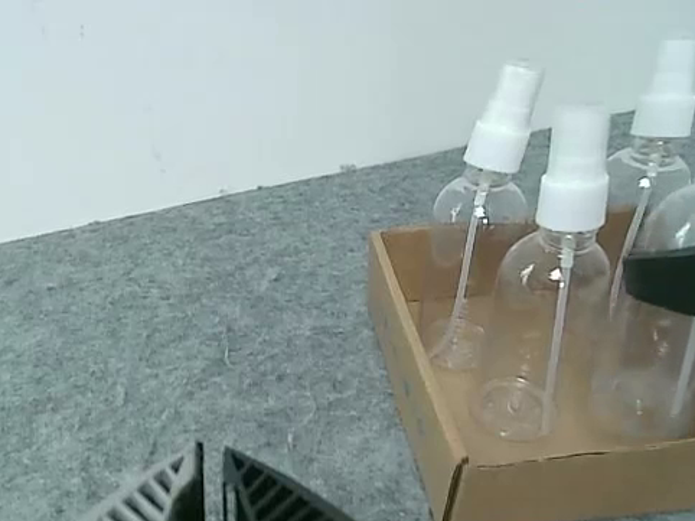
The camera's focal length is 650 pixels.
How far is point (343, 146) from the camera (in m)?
0.454
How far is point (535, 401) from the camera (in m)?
0.281
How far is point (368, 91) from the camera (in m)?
0.437
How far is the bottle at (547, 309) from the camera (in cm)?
25.3
